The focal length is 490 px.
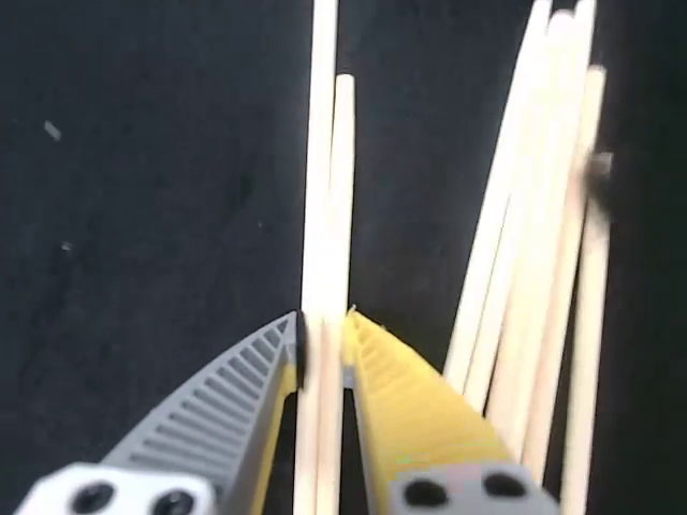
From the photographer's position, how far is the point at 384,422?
0.096 metres

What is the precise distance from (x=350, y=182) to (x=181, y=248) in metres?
0.057

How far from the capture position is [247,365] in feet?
0.370

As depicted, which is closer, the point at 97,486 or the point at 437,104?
the point at 97,486

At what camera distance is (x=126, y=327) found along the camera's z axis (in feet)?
0.505

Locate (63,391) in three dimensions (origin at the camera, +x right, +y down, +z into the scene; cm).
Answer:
(-8.5, 4.4, 15.5)

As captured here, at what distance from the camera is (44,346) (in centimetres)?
15.4

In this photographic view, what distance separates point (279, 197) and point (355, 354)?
0.056 metres

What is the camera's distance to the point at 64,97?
15.2 cm

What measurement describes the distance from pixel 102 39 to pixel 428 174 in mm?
110

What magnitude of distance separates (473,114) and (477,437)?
4.05 inches

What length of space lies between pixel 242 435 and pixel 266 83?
4.17 inches

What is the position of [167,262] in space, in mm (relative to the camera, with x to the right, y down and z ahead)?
(-51, 3, 153)

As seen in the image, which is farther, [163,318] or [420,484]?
[163,318]

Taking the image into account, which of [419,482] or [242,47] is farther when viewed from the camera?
[242,47]

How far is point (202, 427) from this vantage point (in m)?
0.092

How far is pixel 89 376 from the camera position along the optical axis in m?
0.155

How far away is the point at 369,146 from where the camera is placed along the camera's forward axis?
0.508 ft

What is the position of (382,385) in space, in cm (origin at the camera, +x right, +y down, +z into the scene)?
(1.1, 3.0, 10.8)

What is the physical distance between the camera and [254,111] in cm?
15.2

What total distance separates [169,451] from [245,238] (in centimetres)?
7.7
